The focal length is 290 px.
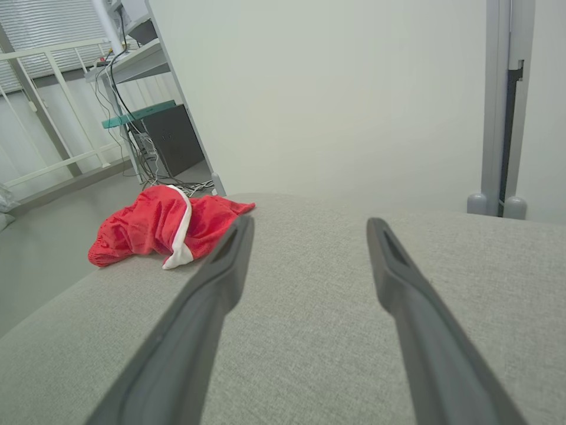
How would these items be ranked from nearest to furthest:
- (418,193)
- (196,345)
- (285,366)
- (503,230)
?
1. (196,345)
2. (285,366)
3. (503,230)
4. (418,193)

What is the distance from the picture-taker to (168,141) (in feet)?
6.98

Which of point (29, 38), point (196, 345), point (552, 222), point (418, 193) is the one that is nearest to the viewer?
point (196, 345)

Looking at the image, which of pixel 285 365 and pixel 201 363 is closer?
pixel 201 363

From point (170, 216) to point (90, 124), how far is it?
2829 mm

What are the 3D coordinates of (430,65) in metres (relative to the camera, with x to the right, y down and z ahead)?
(0.286, -0.288, 0.530)

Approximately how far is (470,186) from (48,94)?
10.110ft

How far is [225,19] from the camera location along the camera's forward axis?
80.3 centimetres

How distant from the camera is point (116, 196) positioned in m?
2.14

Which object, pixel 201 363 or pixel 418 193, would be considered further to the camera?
pixel 418 193

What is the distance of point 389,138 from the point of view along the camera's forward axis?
2.169ft

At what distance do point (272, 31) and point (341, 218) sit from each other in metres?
0.57

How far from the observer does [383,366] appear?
0.20 meters

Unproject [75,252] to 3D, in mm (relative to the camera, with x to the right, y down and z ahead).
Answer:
(-1000, 192, 1488)

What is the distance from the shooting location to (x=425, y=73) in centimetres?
54.1

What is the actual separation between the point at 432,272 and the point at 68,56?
3200mm

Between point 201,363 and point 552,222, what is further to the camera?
point 552,222

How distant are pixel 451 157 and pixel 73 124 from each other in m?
2.98

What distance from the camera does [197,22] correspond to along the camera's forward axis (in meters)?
0.88

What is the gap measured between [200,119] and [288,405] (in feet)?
3.56

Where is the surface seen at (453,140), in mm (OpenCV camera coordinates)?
(356, -151, 569)

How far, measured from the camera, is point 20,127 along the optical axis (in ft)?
7.81

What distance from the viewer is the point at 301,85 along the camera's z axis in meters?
0.75
